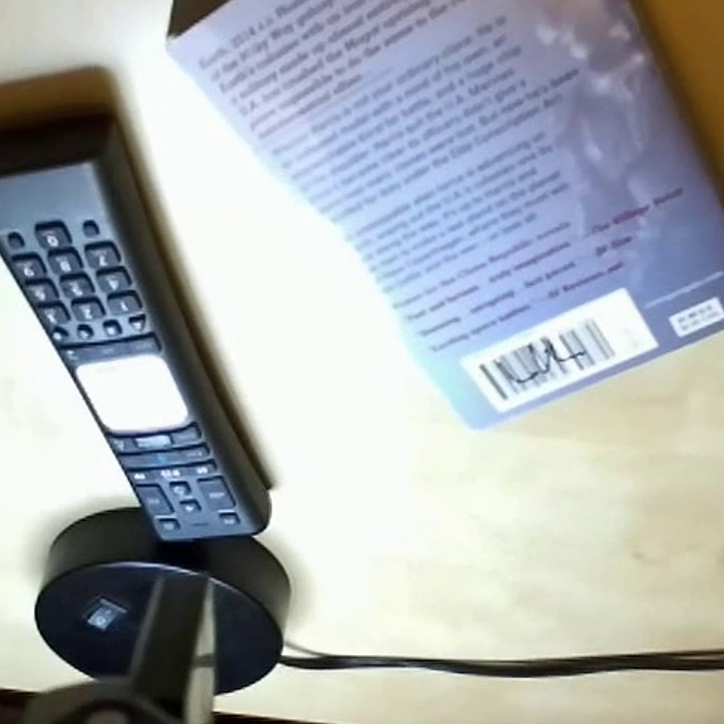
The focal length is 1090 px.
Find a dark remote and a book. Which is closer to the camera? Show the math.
Dark remote: at (123, 335), depth ≈ 36.7 cm
Book: at (478, 185), depth ≈ 29.8 cm
Compare the depths: 29.8 < 36.7
Answer: book
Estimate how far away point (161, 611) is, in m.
0.144
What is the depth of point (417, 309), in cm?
33.2
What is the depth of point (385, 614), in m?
0.528
